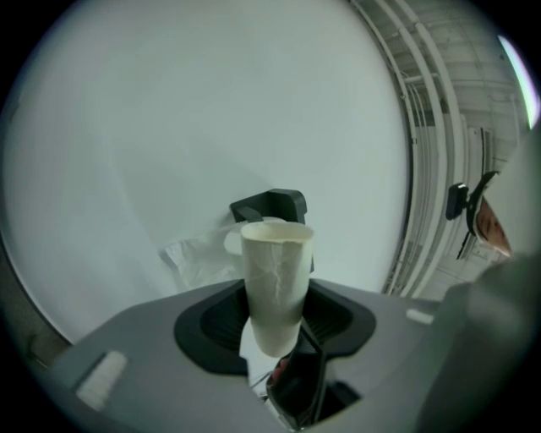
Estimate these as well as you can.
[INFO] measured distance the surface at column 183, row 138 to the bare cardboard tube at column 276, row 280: 9.7 inches.
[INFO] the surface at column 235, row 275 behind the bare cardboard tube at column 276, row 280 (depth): 7.7 inches.
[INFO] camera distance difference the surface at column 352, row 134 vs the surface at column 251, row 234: 9.8 inches.
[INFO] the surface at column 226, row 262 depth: 9.7 inches.
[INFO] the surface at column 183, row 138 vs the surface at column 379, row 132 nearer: The surface at column 183, row 138.
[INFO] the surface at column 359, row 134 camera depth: 13.8 inches.
